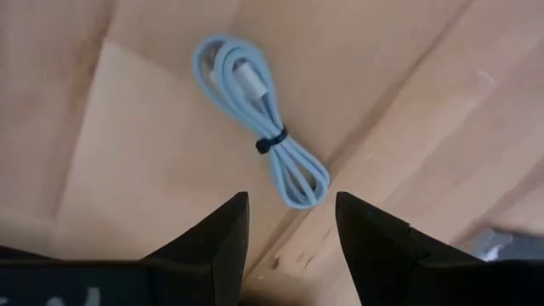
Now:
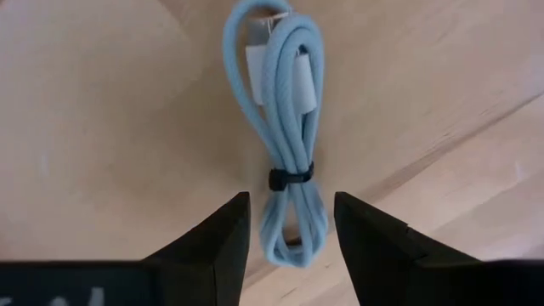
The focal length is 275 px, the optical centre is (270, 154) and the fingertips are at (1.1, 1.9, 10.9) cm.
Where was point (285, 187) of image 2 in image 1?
[270, 149]
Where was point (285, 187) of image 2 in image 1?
[270, 149]
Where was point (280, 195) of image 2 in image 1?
[270, 155]
